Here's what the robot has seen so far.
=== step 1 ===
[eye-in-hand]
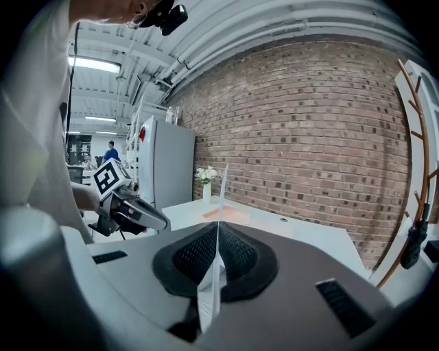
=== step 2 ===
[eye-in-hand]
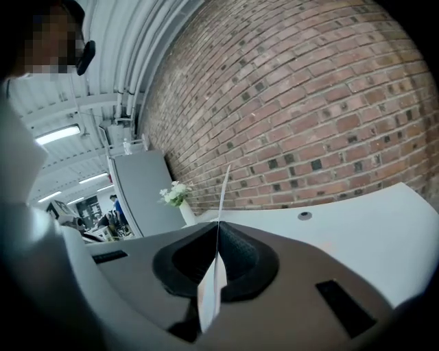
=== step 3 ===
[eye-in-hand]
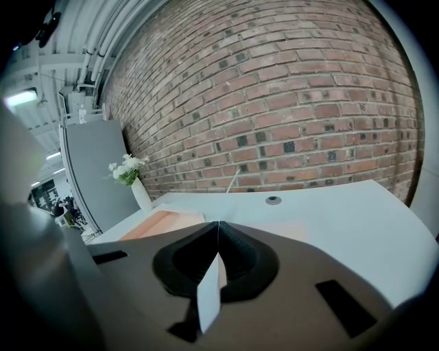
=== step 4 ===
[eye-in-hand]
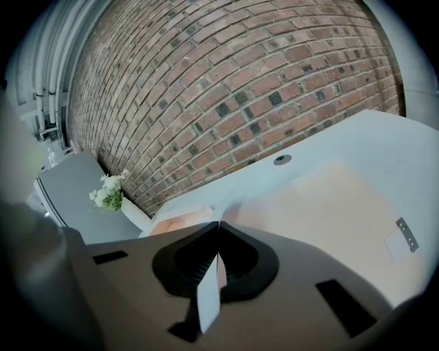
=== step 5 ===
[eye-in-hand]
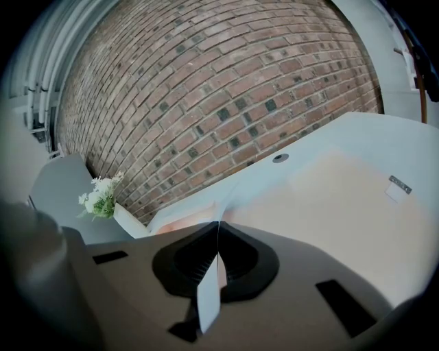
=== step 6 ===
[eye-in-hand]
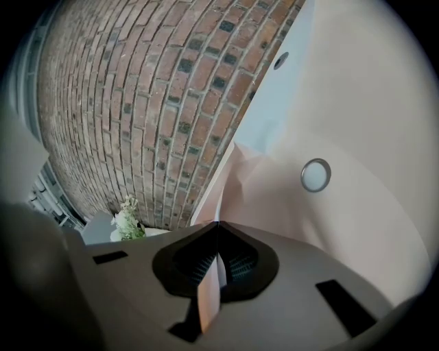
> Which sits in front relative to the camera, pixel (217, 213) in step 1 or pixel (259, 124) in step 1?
That would be pixel (217, 213) in step 1.
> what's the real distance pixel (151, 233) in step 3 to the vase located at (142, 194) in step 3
Roughly 26.5 centimeters in a straight line.
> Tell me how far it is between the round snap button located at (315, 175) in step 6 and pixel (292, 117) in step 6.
Close to 8.6 centimeters.
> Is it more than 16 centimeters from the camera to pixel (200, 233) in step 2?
nope
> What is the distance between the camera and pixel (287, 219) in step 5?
It's roughly 15.4 centimeters from the lens.
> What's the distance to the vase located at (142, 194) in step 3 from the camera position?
47.9 centimeters from the camera.
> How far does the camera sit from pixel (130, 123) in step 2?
Its depth is about 158.5 centimeters.
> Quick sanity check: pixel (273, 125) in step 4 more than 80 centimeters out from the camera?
nope
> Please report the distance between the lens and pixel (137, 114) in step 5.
Pixel (137, 114) in step 5 sits about 37.8 centimeters away.
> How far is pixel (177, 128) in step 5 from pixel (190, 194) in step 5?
I get 33.1 centimeters.
